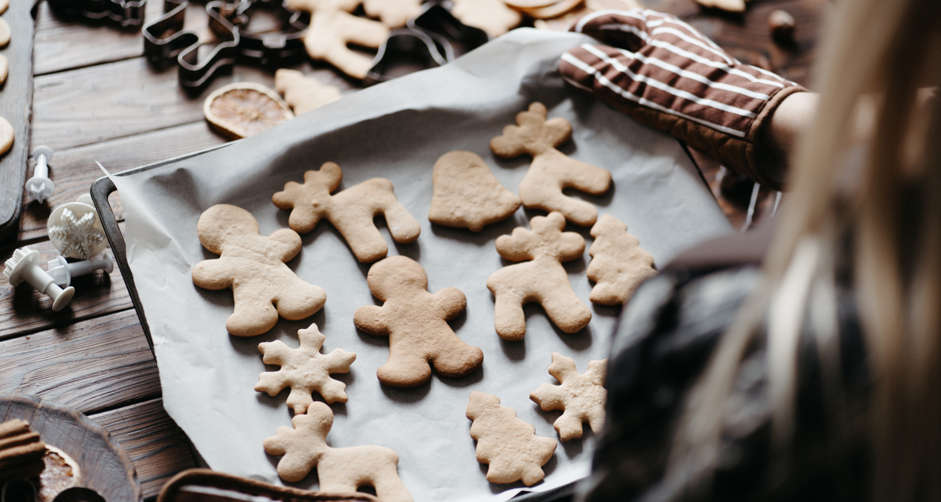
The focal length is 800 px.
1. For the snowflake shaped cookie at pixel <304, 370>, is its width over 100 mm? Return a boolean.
false
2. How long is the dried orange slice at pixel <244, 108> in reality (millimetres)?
69 mm
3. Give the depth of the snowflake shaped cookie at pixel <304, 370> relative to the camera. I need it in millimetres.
500 mm
